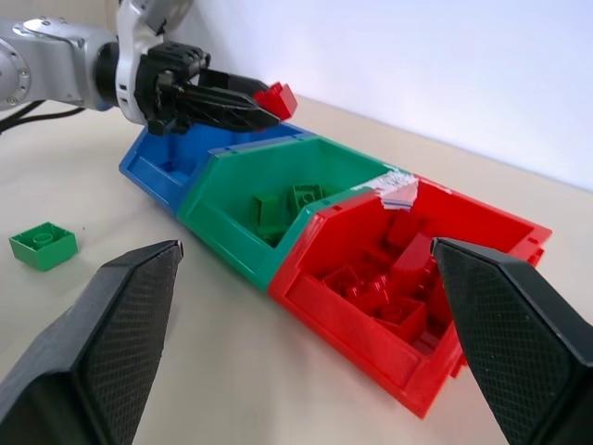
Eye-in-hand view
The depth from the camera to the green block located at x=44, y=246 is 27 centimeters.
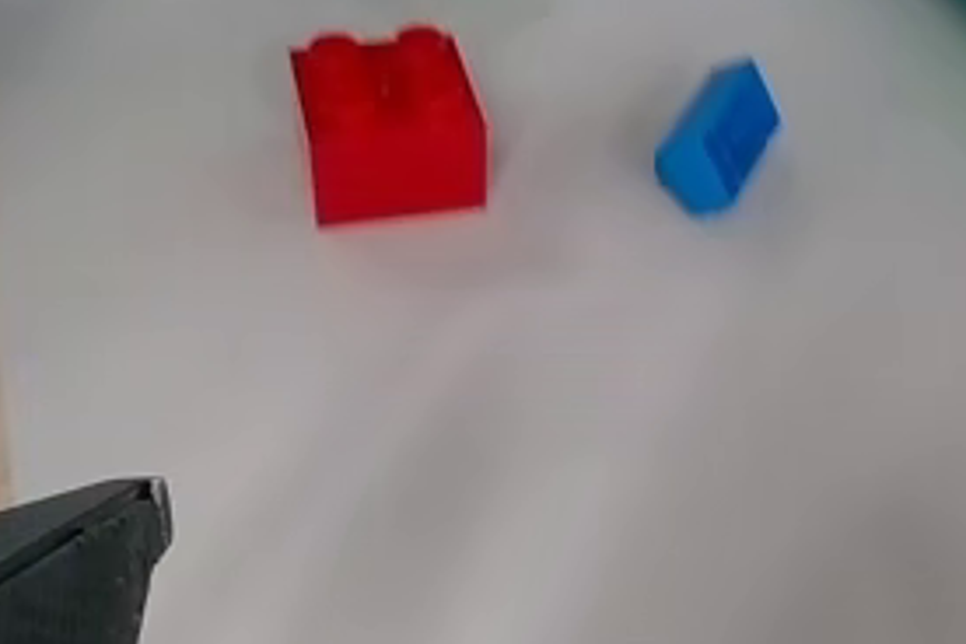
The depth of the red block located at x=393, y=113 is 24 centimeters.
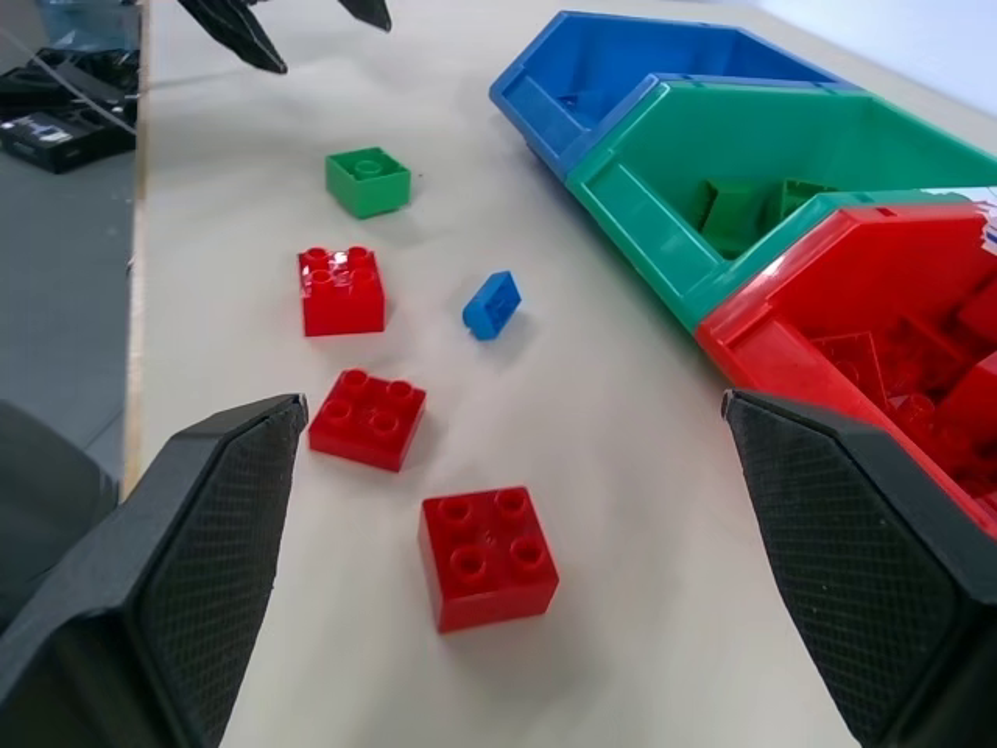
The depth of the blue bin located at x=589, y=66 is 38 centimeters.
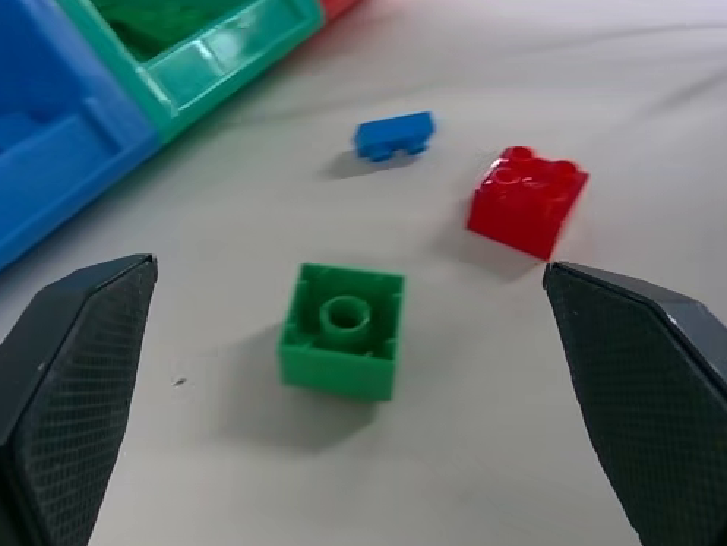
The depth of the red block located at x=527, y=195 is 20 centimeters.
